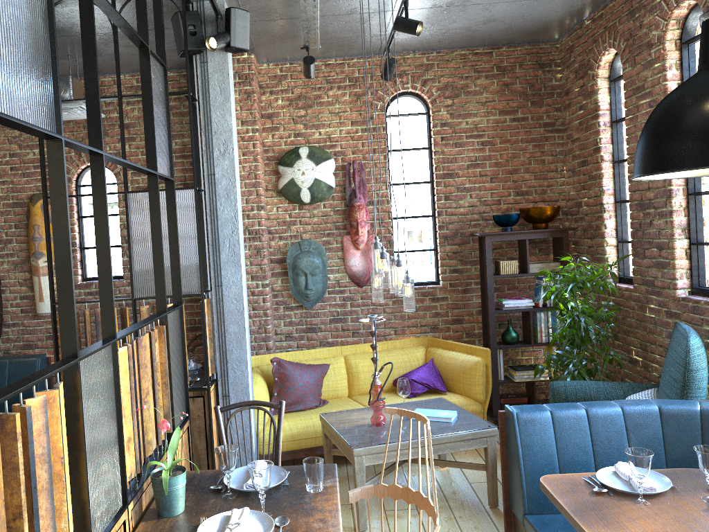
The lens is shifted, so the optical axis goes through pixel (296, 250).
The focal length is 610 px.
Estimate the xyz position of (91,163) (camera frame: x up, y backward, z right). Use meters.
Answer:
(0.31, -2.15, -0.73)

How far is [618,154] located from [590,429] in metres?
2.63

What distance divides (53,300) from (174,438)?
72.5 inches

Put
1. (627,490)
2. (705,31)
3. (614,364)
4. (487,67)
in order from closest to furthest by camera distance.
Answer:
1. (705,31)
2. (627,490)
3. (614,364)
4. (487,67)

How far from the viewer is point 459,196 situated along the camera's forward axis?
5.47 m

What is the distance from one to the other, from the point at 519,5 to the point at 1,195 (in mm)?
4676

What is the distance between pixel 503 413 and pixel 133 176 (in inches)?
151

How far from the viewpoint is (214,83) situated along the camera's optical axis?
4.01 metres

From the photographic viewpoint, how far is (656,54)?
153 inches

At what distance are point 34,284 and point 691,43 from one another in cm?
538

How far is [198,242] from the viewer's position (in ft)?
12.4

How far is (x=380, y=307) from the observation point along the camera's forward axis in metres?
5.53

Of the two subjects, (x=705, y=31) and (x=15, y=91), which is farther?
(x=705, y=31)

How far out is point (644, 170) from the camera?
1.82m

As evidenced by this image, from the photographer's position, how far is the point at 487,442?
373 centimetres

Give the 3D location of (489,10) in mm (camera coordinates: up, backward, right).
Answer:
(1776, -4526, 1424)

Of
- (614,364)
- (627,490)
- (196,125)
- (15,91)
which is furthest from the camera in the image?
(614,364)

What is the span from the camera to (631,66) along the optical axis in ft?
13.8

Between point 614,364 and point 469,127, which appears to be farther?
point 469,127

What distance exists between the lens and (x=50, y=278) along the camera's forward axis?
3.83 meters

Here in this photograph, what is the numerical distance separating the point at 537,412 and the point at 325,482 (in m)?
1.17

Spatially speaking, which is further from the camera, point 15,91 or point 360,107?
point 360,107

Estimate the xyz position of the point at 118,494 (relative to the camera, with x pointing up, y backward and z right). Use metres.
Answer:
(-0.86, -2.15, -0.62)
